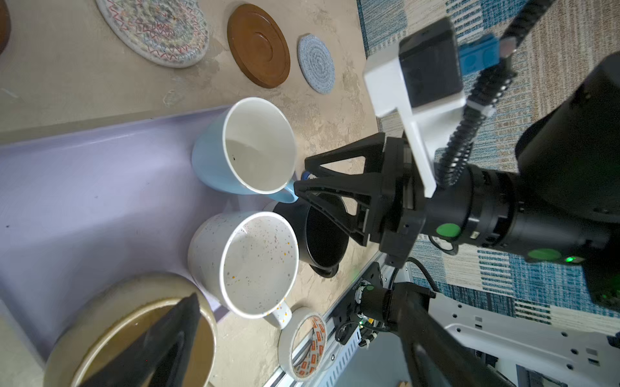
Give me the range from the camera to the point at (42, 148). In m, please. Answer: Approx. 0.171 metres.
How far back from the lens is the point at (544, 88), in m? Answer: Approx. 0.435 metres.
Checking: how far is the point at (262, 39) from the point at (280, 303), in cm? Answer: Approx. 34.4 centimetres.
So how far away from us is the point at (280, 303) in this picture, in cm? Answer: Approx. 21.1 centimetres.
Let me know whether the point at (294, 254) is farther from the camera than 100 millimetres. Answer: Yes.
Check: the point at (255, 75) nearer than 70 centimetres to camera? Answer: Yes.
